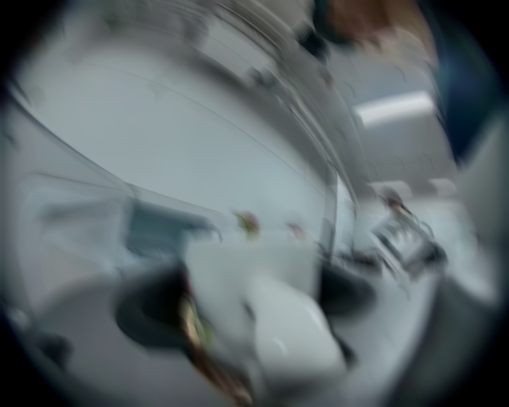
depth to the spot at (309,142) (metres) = 2.8
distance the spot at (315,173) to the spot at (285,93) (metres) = 1.9
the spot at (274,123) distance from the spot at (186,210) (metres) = 2.3
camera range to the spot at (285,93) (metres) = 1.6
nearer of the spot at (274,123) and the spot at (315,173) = spot at (274,123)
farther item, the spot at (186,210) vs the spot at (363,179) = spot at (363,179)
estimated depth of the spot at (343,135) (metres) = 2.6
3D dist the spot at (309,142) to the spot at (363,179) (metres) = 3.2
